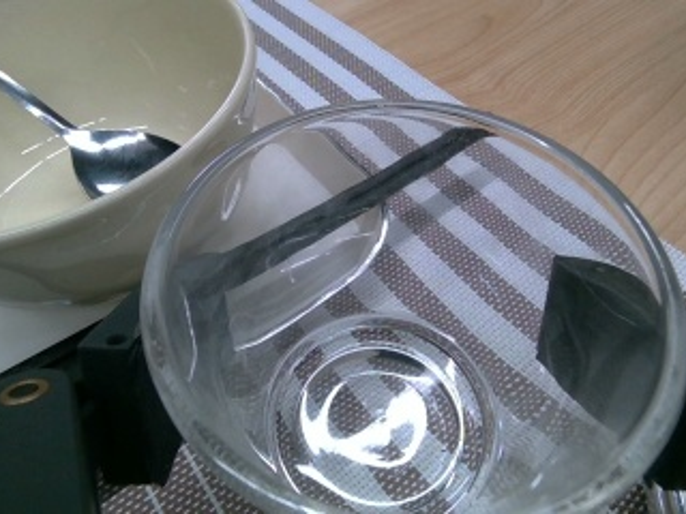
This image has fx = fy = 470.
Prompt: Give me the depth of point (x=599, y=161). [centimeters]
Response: Estimated at 19.6 cm.

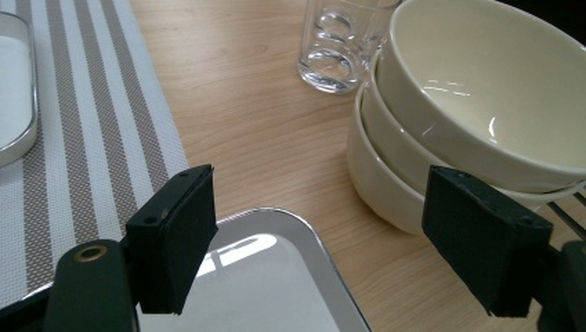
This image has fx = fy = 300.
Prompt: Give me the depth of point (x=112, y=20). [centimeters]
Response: Estimated at 28.3 cm.

